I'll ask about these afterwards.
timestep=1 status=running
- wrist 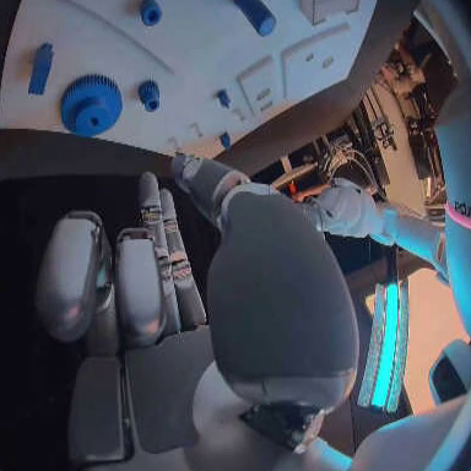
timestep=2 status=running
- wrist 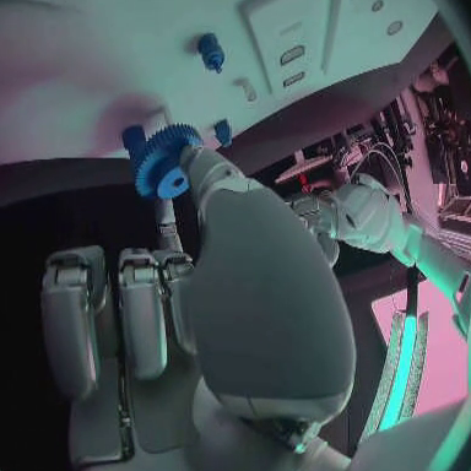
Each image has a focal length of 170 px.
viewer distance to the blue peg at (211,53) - 0.078 m
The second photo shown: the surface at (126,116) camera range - 0.103 m
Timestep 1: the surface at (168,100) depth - 0.164 m
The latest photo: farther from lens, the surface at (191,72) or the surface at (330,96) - the surface at (330,96)
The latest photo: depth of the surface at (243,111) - 0.186 m
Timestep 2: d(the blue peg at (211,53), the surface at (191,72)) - 0.029 m
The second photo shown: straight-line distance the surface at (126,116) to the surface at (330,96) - 0.296 m
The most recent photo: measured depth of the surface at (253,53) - 0.102 m
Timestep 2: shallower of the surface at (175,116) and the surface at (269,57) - the surface at (269,57)
